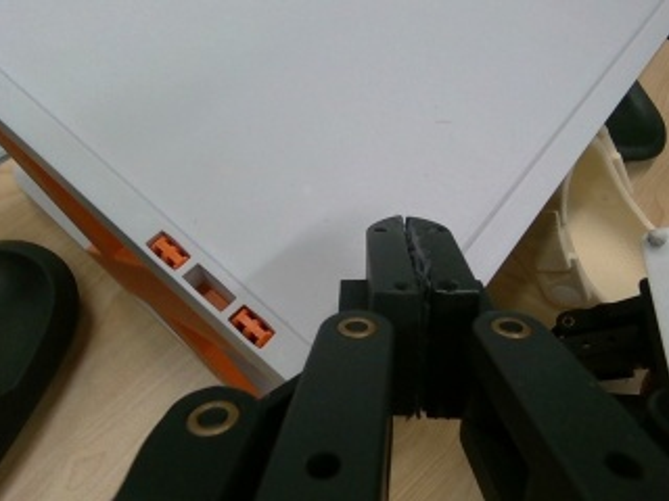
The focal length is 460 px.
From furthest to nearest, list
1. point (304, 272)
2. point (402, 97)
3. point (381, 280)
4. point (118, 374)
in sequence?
point (118, 374)
point (402, 97)
point (304, 272)
point (381, 280)

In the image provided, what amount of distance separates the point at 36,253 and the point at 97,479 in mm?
124

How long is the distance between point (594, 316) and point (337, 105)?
143 millimetres

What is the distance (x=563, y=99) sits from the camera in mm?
141

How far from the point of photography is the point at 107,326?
0.267 m

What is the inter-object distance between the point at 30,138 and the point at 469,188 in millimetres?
110

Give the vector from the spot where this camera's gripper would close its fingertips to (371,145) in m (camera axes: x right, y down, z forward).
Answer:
(-0.006, -0.031, 0.014)

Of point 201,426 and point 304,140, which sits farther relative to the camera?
point 304,140

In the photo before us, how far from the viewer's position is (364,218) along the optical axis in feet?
0.356

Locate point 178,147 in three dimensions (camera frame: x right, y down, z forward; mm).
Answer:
(-39, -26, 117)

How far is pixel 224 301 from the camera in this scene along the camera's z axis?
0.356ft

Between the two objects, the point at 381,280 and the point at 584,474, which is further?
the point at 381,280

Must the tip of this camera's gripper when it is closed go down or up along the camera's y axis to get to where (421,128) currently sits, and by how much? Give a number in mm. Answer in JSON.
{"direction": "up", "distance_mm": 37}

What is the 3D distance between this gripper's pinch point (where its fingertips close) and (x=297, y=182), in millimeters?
33

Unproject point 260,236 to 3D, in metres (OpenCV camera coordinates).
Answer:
(-0.018, -0.003, 0.111)

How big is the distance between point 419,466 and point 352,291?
201mm

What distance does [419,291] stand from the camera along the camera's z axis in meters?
0.078

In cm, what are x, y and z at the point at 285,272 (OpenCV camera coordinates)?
(-1.1, 0.5, 10.8)

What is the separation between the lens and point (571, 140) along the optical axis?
0.434ft

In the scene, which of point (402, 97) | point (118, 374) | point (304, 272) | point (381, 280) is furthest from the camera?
point (118, 374)

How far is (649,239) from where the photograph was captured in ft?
0.437

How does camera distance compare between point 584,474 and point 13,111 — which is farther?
point 13,111

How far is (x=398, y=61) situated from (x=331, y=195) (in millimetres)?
53

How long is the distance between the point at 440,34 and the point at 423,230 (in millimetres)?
86

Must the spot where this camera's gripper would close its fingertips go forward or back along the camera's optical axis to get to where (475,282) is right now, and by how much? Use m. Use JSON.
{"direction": "back", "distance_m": 0.032}

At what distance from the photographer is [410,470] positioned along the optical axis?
0.811 feet

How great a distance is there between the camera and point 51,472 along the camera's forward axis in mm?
233
